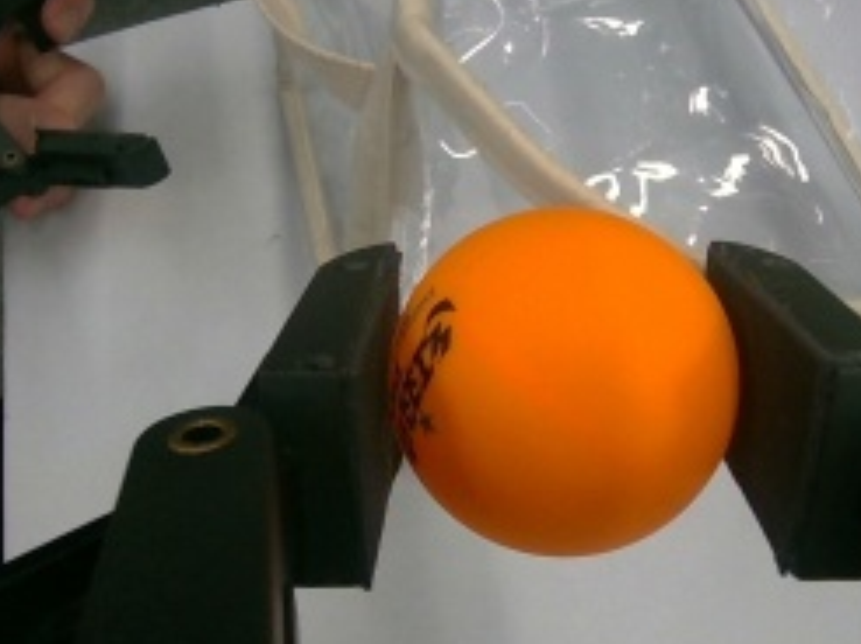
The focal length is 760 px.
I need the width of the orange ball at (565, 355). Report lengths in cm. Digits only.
4.1
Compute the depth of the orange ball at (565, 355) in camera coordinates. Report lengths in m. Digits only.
0.084
